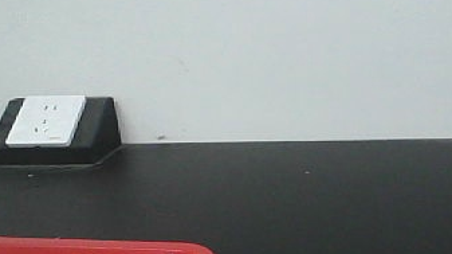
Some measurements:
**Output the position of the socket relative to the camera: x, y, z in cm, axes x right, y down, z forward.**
-33.3, -5.7, 87.3

